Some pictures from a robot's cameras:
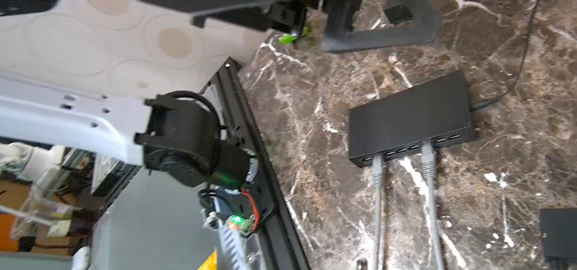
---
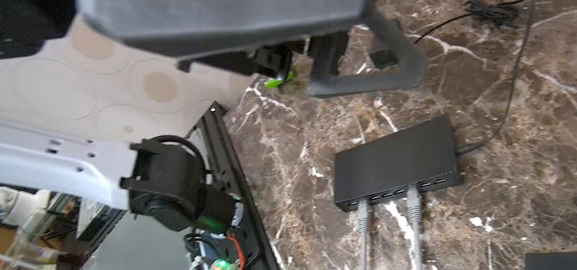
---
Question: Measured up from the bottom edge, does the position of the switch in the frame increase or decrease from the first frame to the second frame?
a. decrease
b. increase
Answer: a

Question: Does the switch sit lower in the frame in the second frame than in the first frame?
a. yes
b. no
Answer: a

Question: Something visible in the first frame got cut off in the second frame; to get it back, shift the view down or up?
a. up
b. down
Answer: b

